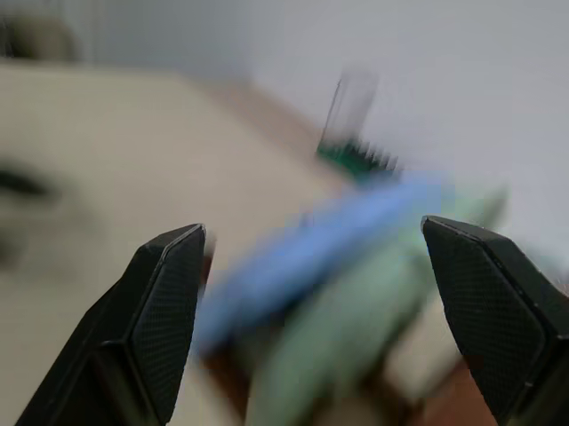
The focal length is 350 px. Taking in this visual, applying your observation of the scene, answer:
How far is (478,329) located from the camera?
0.245 feet

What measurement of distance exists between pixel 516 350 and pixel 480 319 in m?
0.011

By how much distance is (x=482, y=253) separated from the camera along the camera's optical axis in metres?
0.074

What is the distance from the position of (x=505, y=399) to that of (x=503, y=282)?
23 mm

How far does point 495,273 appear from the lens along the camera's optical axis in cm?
6.9

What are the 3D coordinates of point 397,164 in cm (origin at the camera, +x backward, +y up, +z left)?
(-66.5, 9.2, -22.4)

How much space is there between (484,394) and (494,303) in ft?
0.068

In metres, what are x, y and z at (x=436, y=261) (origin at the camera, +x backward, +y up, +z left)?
(-0.096, -0.013, -0.043)

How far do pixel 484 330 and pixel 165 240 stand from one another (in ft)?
0.237

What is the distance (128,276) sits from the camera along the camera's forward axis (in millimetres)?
68

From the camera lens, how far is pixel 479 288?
2.91 inches

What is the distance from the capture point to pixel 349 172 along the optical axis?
24.50 inches

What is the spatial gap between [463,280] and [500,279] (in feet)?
0.045

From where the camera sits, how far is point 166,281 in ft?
0.235

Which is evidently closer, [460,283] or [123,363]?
[123,363]

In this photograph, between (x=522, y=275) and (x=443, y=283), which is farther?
(x=443, y=283)

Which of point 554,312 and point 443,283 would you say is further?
point 443,283

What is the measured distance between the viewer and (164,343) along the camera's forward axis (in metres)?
0.070

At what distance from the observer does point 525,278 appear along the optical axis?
66 mm

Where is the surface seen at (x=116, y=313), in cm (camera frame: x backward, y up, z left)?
(-6.1, -1.8, 2.8)
